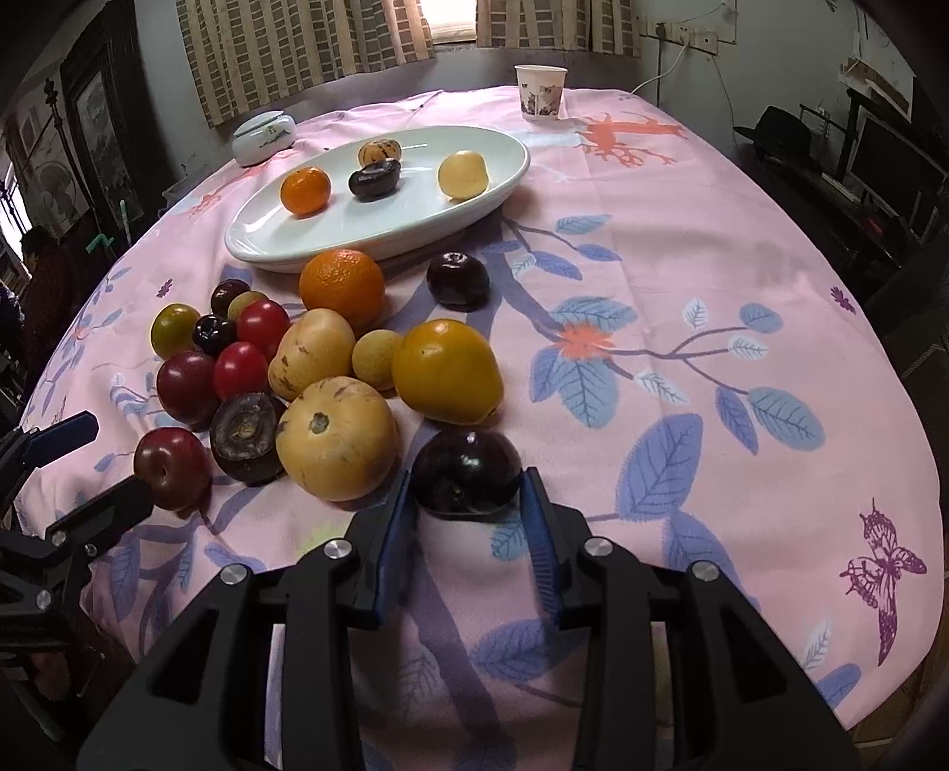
Prompt: What is the depth value of the pale speckled melon?
Response: 11.4 centimeters

Prompt: What's nearer the camera in this picture, the dark plum or the pink desk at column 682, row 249?
Response: The dark plum

Prompt: is the dark plum over 6 centimeters wide
(Y/N)
Response: N

